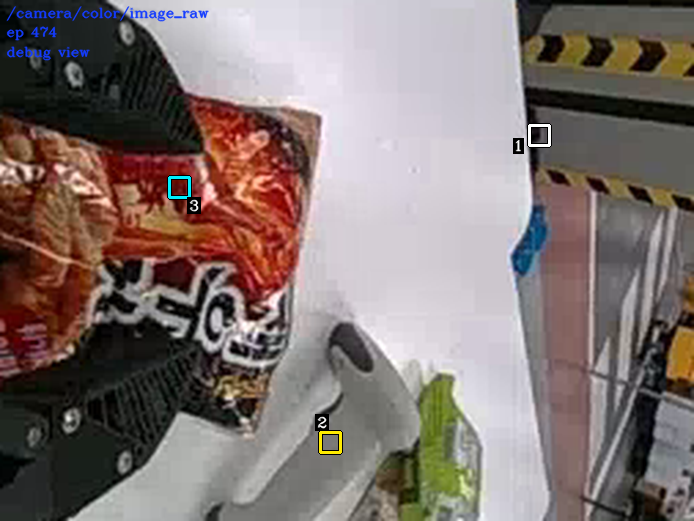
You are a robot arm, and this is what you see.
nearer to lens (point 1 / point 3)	point 3
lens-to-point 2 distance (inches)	16
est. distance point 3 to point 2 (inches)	9
